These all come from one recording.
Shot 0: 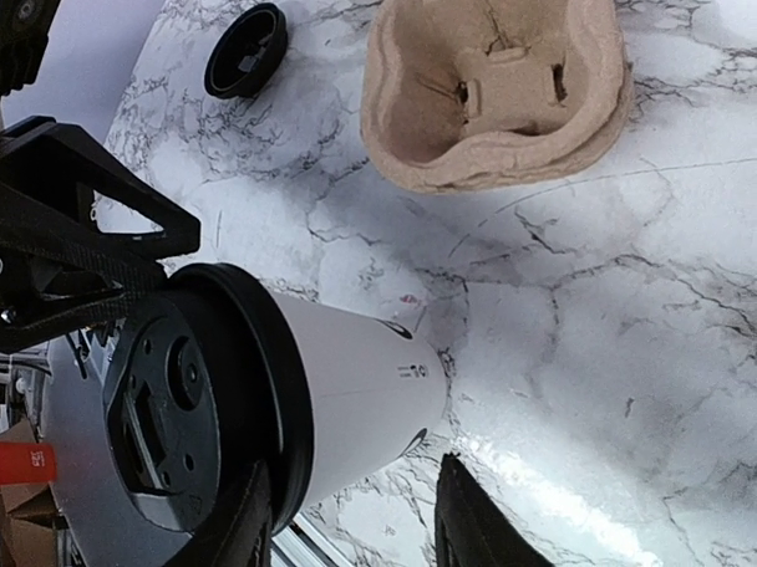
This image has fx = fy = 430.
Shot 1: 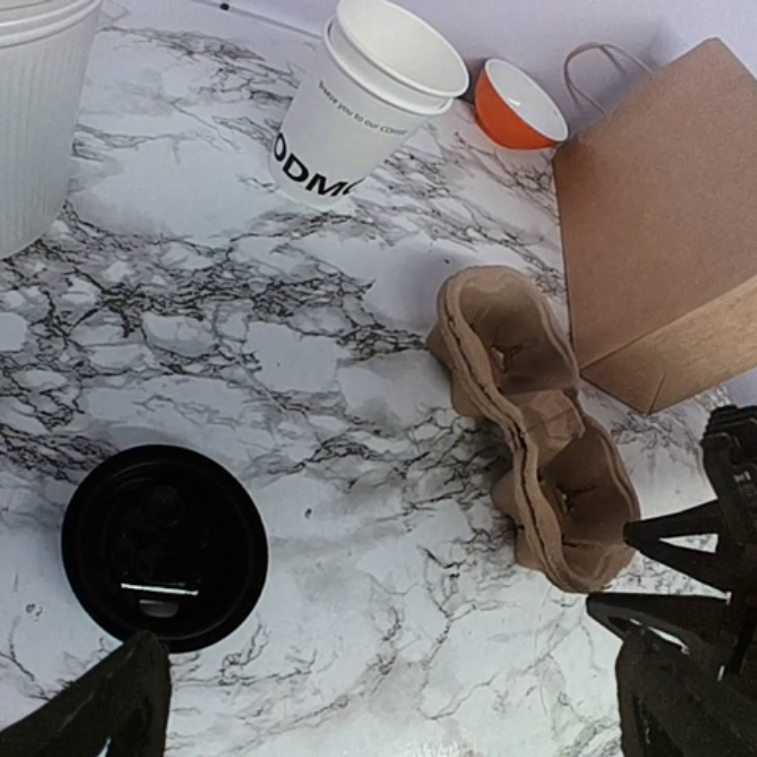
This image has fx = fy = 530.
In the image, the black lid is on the left.
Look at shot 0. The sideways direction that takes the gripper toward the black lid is left.
